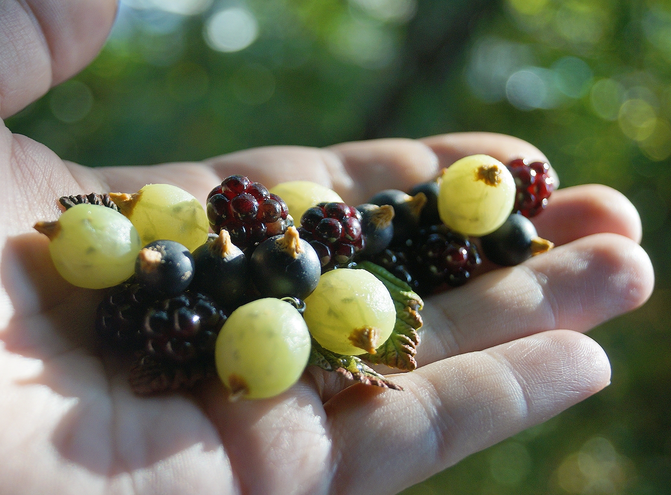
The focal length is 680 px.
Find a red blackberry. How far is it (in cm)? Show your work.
Pixel: (246, 211)
Endpoints: (207, 196), (292, 224)
Size in the image = √((292 - 207)² + (224 - 196)²) = 89 px
Physical size ≈ 1.8 cm
Distance = focal length · physical size / size in the image = 680 · 1.8 / 89 = 13.8 cm
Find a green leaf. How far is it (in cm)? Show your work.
Pixel: (403, 325)
Endpoints: (388, 271), (403, 370)
Size in the image = √((403 - 388)² + (370 - 271)²) = 100 px
Physical size ≈ 2.1 cm
Distance = focal length · physical size / size in the image = 680 · 2.1 / 100 = 14.3 cm
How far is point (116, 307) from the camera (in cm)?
13.2
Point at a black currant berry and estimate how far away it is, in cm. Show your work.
Pixel: (221, 271)
Endpoints: (214, 236), (230, 310)
Size in the image = √((230 - 214)² + (310 - 236)²) = 76 px
Physical size ≈ 1.5 cm
Distance = focal length · physical size / size in the image = 680 · 1.5 / 76 = 13.4 cm
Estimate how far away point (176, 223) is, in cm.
14.0
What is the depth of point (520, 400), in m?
0.14
